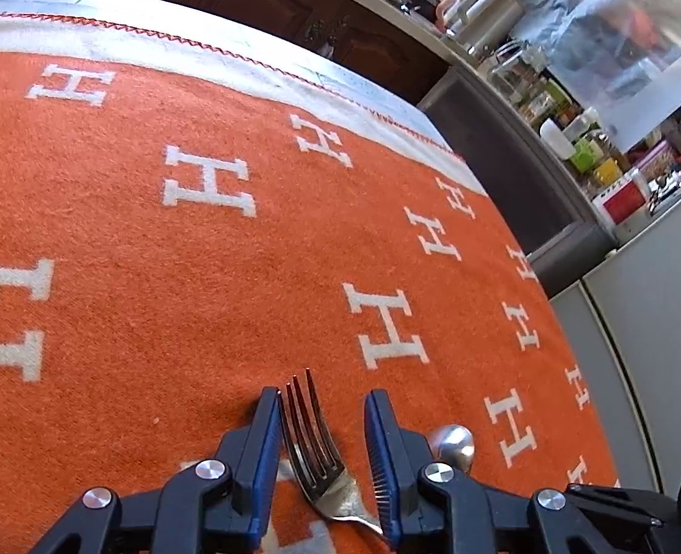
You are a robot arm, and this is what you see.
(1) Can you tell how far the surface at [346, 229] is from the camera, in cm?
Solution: The estimated depth of the surface at [346, 229] from the camera is 21.3 cm.
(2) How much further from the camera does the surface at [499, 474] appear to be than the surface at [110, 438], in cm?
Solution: Subtracting the depth of the surface at [110, 438] from that of the surface at [499, 474] gives 8.8 cm.
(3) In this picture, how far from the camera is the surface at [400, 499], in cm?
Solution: The distance from the camera to the surface at [400, 499] is 7.0 cm.
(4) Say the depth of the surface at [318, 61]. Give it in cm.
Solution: The distance from the camera to the surface at [318, 61] is 40.8 cm.
